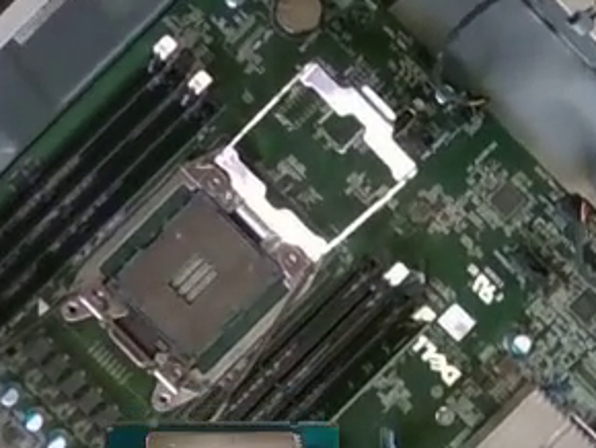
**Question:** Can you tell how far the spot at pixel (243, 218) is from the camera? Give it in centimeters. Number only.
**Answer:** 34.8

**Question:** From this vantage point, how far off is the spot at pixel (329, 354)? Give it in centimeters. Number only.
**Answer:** 35.4

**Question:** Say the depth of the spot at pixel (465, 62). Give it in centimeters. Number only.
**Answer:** 39.0

